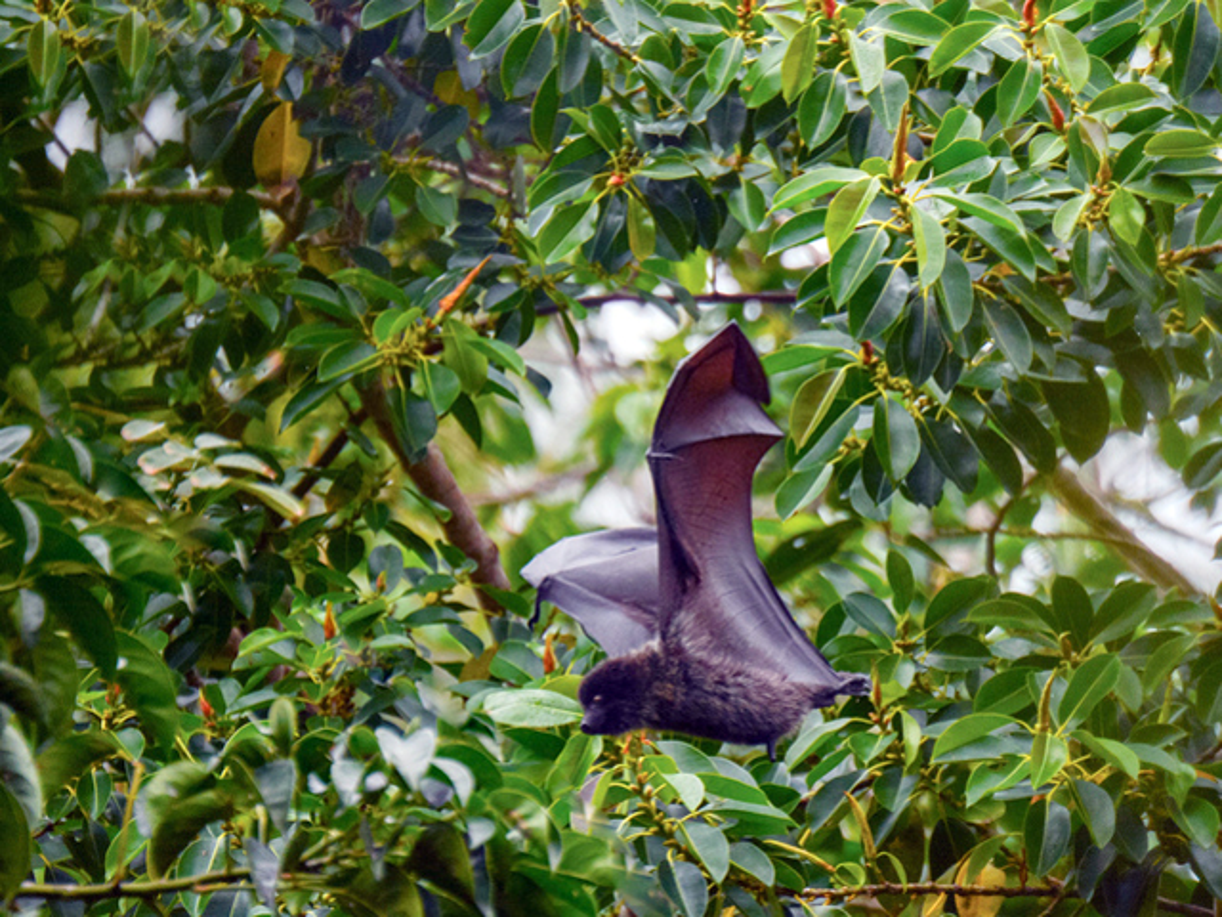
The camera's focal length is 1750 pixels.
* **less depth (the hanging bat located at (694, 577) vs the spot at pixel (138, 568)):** the spot at pixel (138, 568)
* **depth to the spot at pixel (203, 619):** 196cm
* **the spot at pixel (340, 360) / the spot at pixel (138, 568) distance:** 74cm
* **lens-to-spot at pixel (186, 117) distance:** 217cm
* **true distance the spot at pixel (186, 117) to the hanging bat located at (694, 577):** 93cm
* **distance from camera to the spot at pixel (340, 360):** 193cm
